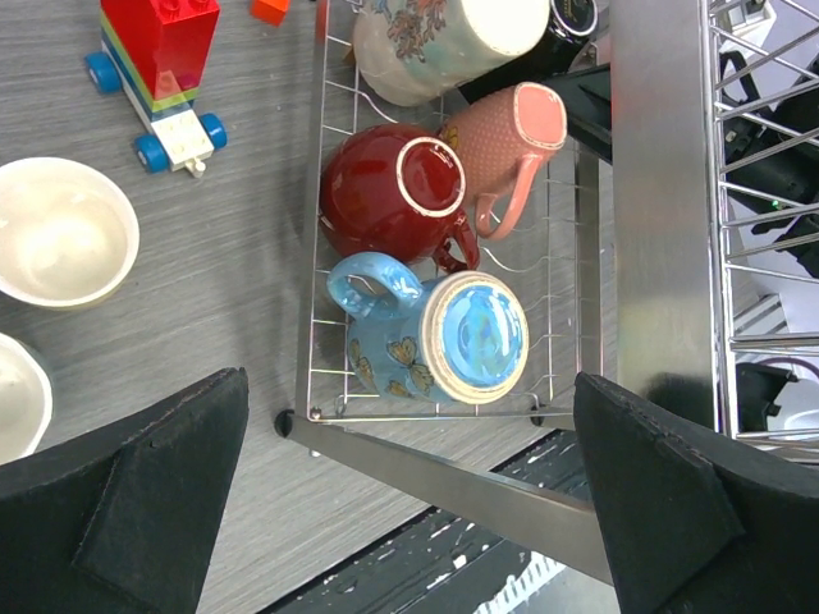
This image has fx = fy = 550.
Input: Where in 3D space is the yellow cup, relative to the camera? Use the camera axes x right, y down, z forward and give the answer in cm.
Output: (-24.7, -5.6, 36.8)
